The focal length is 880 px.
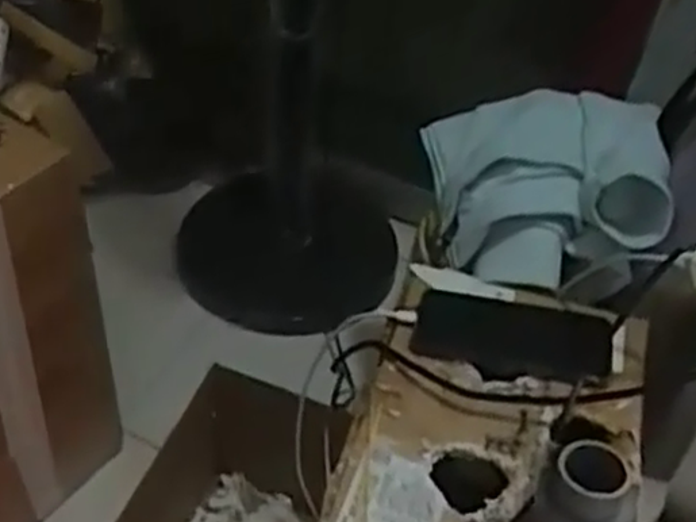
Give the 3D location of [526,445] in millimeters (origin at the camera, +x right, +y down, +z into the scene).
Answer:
(140, 149, 759)

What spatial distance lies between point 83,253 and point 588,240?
571 millimetres

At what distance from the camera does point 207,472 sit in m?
1.269

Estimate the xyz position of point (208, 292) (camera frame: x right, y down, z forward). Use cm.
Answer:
(-33.3, 7.5, 207.1)

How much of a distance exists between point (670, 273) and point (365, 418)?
1.178 feet

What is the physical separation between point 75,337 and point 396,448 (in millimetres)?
538

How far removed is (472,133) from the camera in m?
1.129

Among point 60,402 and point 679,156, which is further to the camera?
point 60,402

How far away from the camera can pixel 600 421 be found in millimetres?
779

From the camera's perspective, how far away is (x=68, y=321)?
42.84 inches

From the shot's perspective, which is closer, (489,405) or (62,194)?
(489,405)

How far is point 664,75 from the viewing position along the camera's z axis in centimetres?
137.2

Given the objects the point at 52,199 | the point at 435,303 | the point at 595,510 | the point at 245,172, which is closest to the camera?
the point at 595,510

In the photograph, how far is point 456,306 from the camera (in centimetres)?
86.2

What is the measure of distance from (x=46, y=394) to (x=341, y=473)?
59.1 centimetres

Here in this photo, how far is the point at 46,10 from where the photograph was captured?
1.688 metres

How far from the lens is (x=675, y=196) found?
0.986m

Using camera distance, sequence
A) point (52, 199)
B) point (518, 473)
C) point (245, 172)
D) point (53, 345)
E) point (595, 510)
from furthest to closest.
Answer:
1. point (245, 172)
2. point (53, 345)
3. point (52, 199)
4. point (518, 473)
5. point (595, 510)

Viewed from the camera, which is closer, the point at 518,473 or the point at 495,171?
the point at 518,473

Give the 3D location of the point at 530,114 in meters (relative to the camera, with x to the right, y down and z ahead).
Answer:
(0.219, -0.182, 1.132)

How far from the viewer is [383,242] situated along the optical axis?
6.374ft

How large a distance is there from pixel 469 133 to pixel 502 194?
128 millimetres

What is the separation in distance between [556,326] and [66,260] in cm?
55.3
